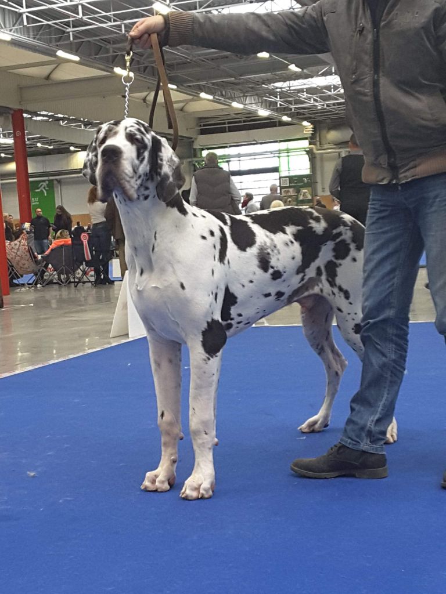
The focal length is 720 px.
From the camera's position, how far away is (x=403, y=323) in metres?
2.92

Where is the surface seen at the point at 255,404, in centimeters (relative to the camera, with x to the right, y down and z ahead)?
(19, 63, 423)

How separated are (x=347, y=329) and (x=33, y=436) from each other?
1.74 m

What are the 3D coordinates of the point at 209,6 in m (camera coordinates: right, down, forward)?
(-0.28, -6.18, 15.23)

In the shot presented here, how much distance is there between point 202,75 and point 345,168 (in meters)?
16.4

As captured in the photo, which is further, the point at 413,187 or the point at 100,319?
the point at 100,319

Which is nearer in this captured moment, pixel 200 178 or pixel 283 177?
pixel 200 178

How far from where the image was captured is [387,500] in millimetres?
2646

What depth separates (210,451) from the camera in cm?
287

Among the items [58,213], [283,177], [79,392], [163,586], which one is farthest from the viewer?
[283,177]

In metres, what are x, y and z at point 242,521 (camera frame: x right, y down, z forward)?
(0.07, 0.79, 2.52)

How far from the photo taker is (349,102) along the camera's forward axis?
9.11 feet

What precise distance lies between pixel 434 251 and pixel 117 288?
12.6 metres

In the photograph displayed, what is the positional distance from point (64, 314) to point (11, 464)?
704cm

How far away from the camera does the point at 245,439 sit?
11.6ft

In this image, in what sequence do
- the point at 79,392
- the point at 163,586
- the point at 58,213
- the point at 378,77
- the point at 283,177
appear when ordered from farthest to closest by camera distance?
the point at 283,177 > the point at 58,213 > the point at 79,392 > the point at 378,77 > the point at 163,586

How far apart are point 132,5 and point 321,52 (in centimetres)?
1394

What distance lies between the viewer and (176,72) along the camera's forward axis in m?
21.5

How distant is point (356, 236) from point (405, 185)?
769mm

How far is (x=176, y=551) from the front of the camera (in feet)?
7.47

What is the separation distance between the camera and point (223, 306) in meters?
2.99

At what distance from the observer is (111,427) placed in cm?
388

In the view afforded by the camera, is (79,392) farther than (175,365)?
Yes
